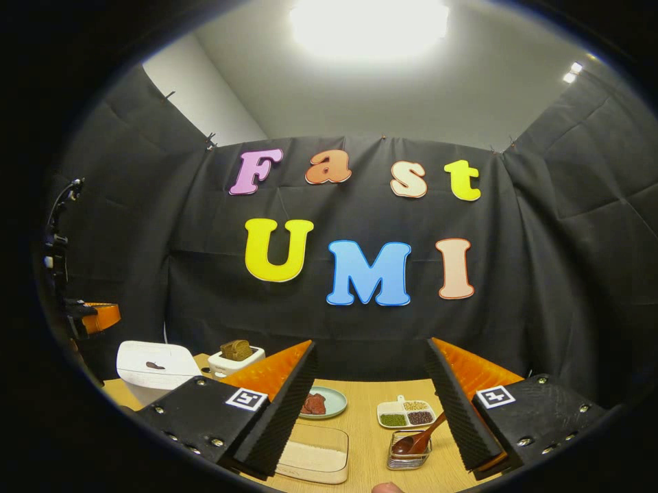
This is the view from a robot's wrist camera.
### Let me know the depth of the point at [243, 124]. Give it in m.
2.163 m

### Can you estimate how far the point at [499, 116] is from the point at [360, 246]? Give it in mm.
2366 mm

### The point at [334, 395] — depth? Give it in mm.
558 mm

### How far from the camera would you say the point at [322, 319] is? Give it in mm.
893 mm

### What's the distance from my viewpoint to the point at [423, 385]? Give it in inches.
23.0 in

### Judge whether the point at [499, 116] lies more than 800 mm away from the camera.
yes

